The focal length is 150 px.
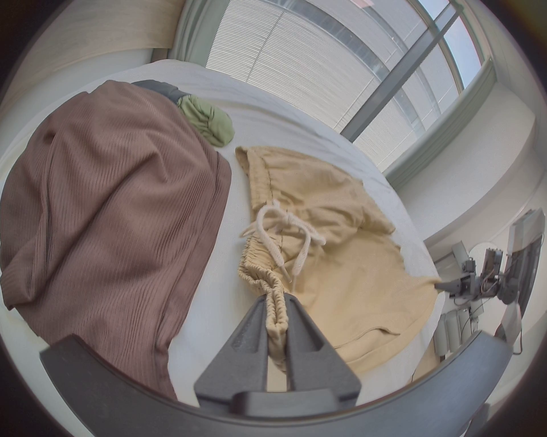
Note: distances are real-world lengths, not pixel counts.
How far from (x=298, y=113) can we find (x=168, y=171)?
83.7 cm

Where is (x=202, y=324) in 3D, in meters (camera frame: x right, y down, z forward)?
(-0.059, 0.087, 0.098)

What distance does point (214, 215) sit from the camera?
156 mm

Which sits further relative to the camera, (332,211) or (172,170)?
(332,211)

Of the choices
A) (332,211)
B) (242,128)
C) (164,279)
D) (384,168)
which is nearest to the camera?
(164,279)

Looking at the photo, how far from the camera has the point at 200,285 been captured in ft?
0.382

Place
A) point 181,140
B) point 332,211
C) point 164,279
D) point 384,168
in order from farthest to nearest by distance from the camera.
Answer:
point 384,168
point 332,211
point 181,140
point 164,279

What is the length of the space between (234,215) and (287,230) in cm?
7.2

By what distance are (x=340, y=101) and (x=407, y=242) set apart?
1.261m

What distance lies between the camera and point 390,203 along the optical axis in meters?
0.638

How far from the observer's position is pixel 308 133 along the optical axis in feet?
1.777

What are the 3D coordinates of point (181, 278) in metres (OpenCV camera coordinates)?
(-0.073, 0.047, 0.100)

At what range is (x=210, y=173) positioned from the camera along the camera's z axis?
16.6 centimetres

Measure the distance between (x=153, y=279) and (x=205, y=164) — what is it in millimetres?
136

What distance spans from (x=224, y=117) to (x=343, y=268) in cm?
31.5

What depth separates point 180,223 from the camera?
12.4 cm

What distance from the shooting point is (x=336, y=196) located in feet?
0.759

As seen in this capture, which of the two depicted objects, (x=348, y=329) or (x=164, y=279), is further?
(x=348, y=329)

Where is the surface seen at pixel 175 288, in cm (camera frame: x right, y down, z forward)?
(-7.3, 5.1, 9.1)

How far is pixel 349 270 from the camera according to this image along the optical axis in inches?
7.54

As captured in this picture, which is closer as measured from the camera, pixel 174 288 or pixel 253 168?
pixel 174 288

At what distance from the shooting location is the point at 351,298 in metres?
0.165

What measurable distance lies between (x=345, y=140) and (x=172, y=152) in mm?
1305
